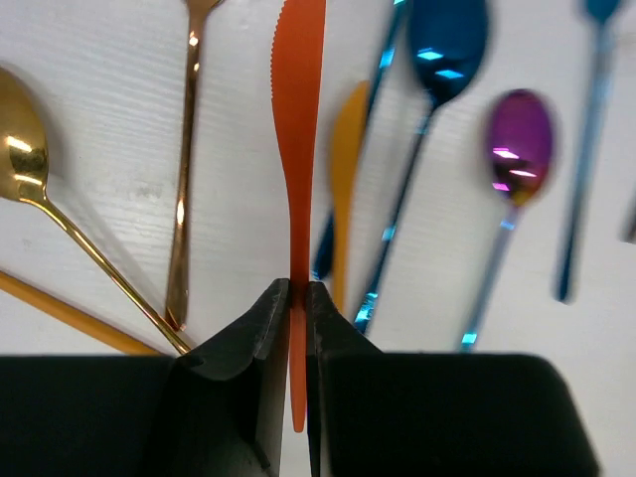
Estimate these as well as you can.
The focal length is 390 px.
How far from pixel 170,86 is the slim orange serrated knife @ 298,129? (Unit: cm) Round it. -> About 8 centimetres.
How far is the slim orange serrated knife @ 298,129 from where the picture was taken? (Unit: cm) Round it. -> Roughly 11 centimetres from the viewpoint.
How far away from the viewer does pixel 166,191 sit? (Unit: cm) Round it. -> Roughly 18 centimetres.
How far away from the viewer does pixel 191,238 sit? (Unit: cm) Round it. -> Around 19 centimetres.
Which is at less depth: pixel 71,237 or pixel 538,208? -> Pixel 71,237, I think.
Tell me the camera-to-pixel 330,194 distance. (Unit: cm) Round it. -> Roughly 19 centimetres from the viewpoint.
